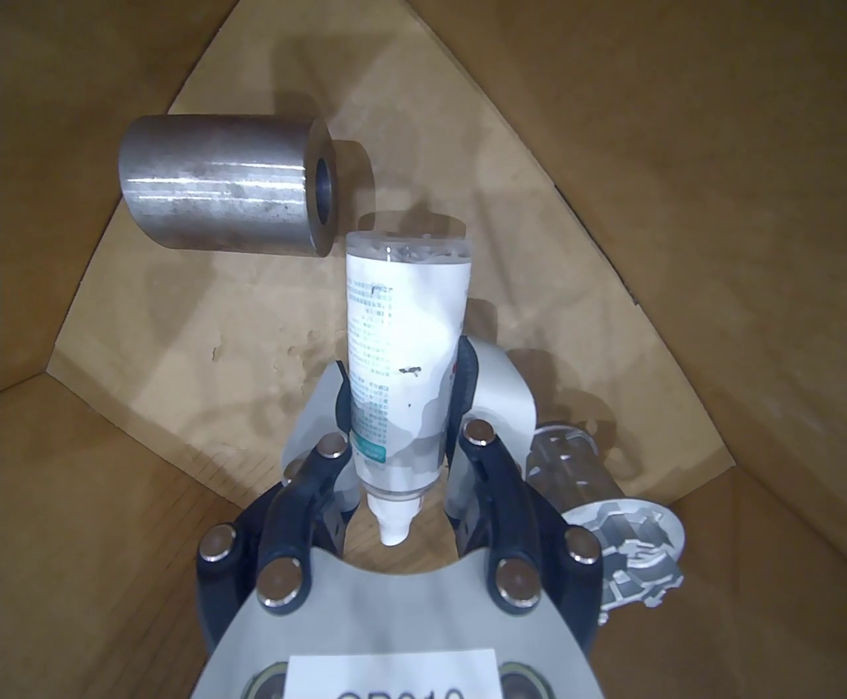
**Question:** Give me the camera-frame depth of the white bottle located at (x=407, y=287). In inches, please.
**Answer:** I'd say 3.3 in.

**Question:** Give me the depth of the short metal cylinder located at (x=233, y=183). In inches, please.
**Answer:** I'd say 3.1 in.

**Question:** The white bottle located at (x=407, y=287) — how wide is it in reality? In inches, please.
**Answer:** That'd be about 1.3 in.

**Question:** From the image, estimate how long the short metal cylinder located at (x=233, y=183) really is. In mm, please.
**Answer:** Approximately 58 mm.

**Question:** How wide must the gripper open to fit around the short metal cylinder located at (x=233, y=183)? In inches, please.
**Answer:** Just about 1.4 in.

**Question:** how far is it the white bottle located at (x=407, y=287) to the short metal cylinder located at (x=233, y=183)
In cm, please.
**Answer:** About 5.2 cm apart.

